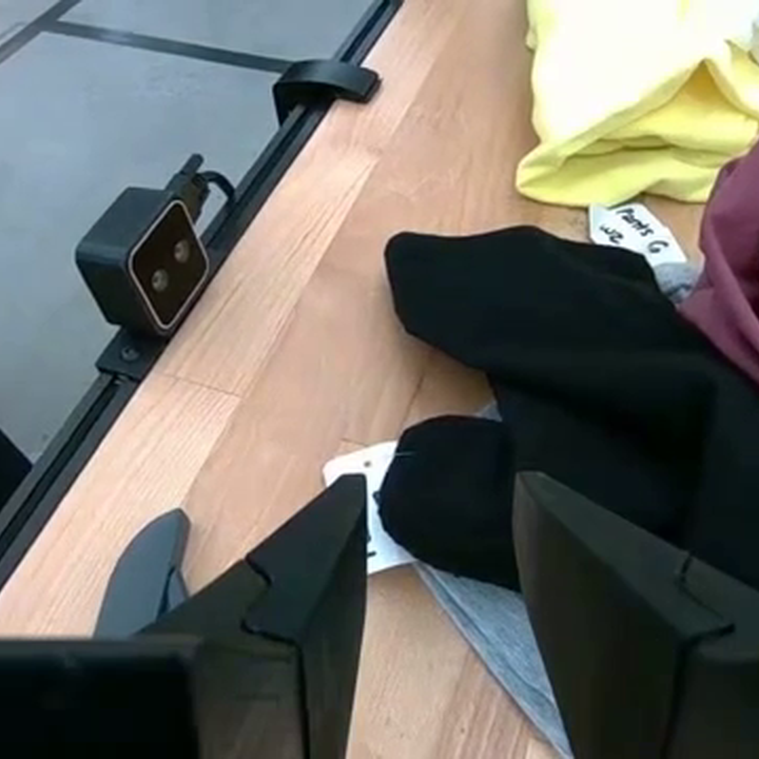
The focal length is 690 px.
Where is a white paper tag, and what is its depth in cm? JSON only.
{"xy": [625, 224], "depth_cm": 33.3}
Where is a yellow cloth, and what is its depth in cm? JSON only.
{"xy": [656, 102], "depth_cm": 31.6}
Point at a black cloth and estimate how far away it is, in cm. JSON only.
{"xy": [633, 412], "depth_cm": 20.5}
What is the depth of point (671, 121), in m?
0.323
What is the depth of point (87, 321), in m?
1.408
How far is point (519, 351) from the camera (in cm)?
24.2
